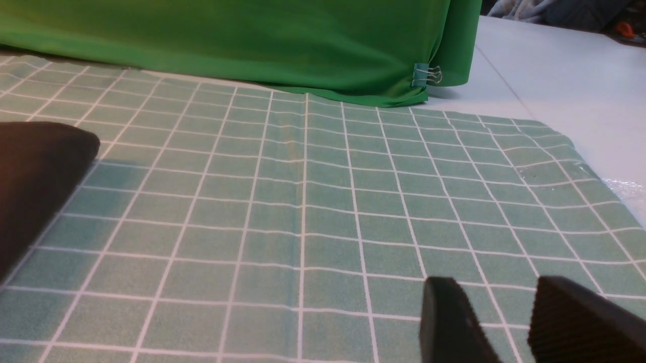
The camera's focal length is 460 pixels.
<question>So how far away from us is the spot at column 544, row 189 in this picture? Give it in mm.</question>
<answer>approx. 501 millimetres</answer>
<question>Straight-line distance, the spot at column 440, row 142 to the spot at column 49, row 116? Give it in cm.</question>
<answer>approx. 44.5 centimetres</answer>
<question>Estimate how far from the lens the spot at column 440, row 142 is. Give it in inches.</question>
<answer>approx. 22.3 inches</answer>
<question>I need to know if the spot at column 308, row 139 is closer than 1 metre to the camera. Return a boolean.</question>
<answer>true</answer>
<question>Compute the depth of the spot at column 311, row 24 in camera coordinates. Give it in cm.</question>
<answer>approx. 63.5 centimetres</answer>
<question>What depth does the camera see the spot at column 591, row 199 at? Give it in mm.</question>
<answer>approx. 488 millimetres</answer>
